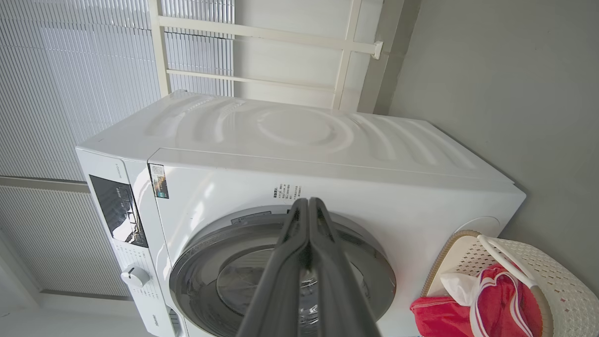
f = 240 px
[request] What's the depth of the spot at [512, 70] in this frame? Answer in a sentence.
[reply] The spot at [512, 70] has a depth from the camera of 54.9 centimeters.
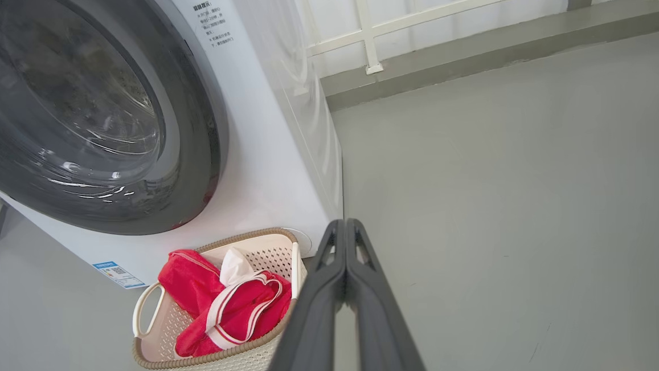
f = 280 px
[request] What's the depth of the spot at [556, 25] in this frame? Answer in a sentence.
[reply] The spot at [556, 25] has a depth from the camera of 112.3 centimeters.
